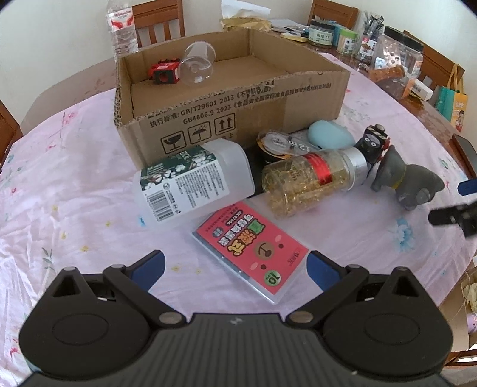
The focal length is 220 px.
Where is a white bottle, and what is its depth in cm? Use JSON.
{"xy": [194, 179], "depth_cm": 14.2}
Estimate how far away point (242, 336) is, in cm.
5.1
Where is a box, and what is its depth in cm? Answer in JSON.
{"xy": [227, 119], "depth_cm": 18.5}
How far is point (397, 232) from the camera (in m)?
0.174
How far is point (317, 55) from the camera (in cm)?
23.2
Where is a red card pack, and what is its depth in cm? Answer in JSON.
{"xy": [250, 253], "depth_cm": 15.9}
